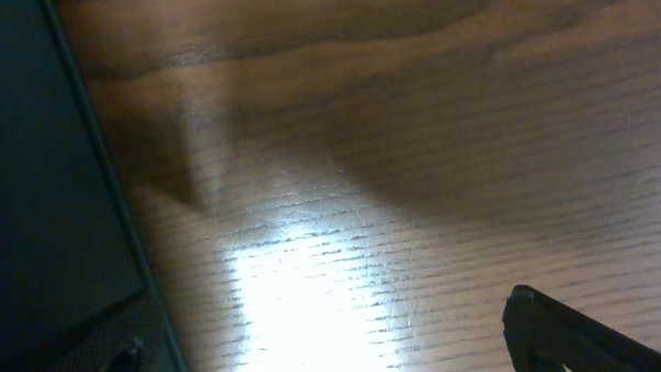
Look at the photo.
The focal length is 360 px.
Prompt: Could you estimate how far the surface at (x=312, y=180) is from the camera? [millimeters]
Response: Roughly 122 mm from the viewpoint.

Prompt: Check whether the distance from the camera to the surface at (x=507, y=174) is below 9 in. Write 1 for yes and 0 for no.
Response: 1

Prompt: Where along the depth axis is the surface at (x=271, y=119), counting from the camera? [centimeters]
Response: Its depth is about 11.8 cm.

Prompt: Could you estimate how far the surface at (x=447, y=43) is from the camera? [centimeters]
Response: Its depth is about 11.0 cm.

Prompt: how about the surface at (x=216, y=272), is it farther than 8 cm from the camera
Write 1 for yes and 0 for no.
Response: 1

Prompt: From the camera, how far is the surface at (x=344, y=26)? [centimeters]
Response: Maybe 11.1 cm.

